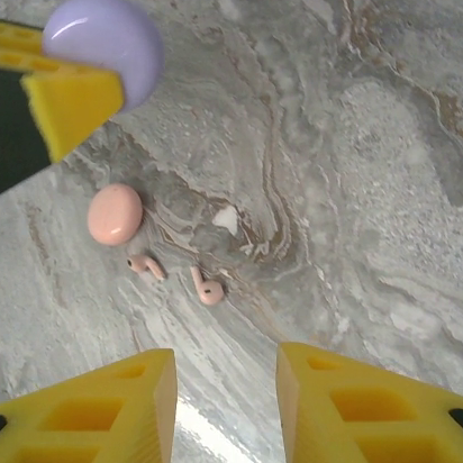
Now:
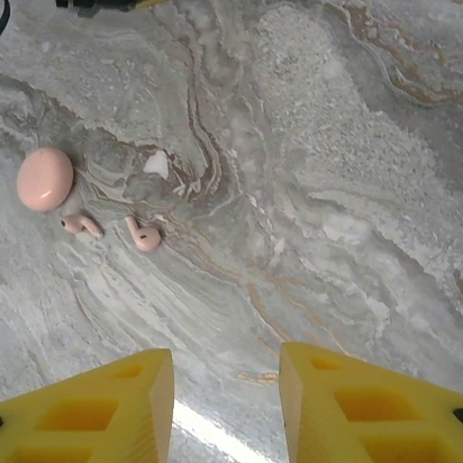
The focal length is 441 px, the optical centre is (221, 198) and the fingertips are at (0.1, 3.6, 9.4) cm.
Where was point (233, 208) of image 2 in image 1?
[299, 277]
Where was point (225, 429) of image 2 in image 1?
out of view
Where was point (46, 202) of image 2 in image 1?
[114, 238]
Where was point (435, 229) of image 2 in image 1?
out of view
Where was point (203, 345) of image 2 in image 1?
[256, 408]
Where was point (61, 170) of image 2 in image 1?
[131, 208]
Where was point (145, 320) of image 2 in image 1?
[200, 371]
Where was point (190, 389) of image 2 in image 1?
[239, 448]
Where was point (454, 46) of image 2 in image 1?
out of view
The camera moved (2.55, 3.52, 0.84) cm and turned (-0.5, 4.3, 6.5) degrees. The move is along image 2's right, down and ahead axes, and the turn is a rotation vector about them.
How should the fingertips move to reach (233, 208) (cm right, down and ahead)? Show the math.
In image 1: (299, 277)
Lens distortion: small
With the camera's turn undone = (299, 277) rotated by (0.5, -4.3, -6.5) degrees = (273, 265)
Parallax in y = 265 - 208 = 57 px
Pixels from centre = 265 - 198 = 67 px
Depth = (focal length * move down - pixels from centre * move ahead) / parallax = (441 * 3.52 - 67 * 0.84) / 57 = (1552.32 - 56.28) / 57 = 1496.04 / 57 = 26.2 cm
Right of the camera = (x - centre x) * depth / focal length = (233 - 221) * 26.2 / 441 = 0.7 cm
Down from the camera = (y - centre y) * depth / focal length = (208 - 198) * 26.2 / 441 = 0.6 cm
Offset = (right, down, depth) - fingertips = (0.7, 0.6, 26.2) - (0.1, 3.6, 9.4) = (0.6, -3.0, 16.8) cm
If I closed now, would that point be between the fingertips? no
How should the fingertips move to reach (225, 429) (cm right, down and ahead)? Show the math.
In image 1: out of view, so can't triangulate
Estimated depth ~ 23.5 cm
Right of the camera ~ 0.2 cm
Down from the camera ~ 12.5 cm
Offset = (right, down, depth) - fingertips = (0.2, 12.5, 23.5) - (0.1, 3.6, 9.4) = (0.1, 8.9, 14.1) cm
If I closed now, would that point be between the fingertips? no
